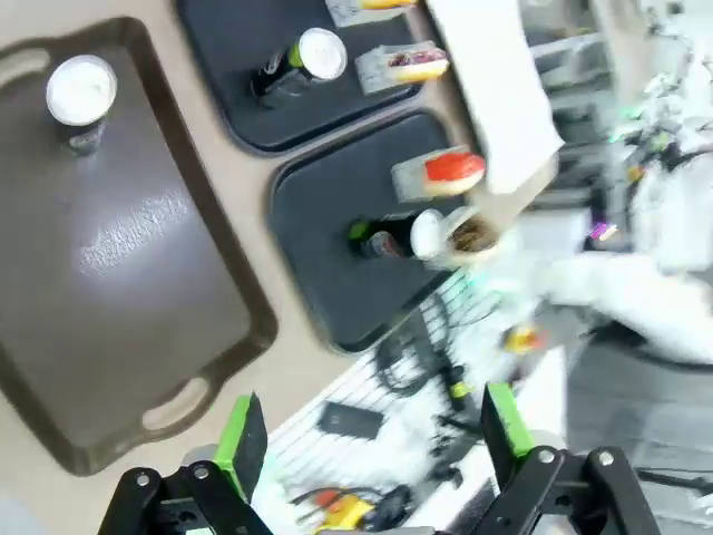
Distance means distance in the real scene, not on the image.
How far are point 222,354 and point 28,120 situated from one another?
31.7 centimetres

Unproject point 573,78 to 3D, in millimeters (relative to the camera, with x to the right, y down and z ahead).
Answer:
(1364, -1222, 2078)

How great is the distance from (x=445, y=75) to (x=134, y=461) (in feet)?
2.330

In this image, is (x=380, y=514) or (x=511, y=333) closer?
(x=380, y=514)

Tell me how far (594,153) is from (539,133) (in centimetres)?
224.7

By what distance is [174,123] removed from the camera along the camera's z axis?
353 mm

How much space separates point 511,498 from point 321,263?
0.427 metres

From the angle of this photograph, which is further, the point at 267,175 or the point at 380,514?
the point at 380,514

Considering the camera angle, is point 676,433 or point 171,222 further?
point 676,433

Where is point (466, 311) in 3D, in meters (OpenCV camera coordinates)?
(0.265, 0.093, 0.948)

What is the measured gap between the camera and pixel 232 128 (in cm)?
40.2

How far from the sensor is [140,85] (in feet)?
1.093

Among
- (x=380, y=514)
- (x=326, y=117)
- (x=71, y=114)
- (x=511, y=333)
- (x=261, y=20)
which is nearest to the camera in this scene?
(x=71, y=114)

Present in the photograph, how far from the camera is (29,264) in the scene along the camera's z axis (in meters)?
0.281

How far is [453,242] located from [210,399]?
1.273ft

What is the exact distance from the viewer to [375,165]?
0.535m

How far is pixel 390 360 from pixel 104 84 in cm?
67.5

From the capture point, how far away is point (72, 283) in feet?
1.020

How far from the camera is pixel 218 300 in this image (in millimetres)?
409

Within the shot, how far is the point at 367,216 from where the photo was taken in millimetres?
533

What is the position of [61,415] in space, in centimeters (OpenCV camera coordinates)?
(-28.7, 13.8, 30.2)

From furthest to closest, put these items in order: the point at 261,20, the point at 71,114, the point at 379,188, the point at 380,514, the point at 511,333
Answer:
the point at 511,333, the point at 380,514, the point at 379,188, the point at 261,20, the point at 71,114

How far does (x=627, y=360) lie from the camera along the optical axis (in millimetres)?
3083
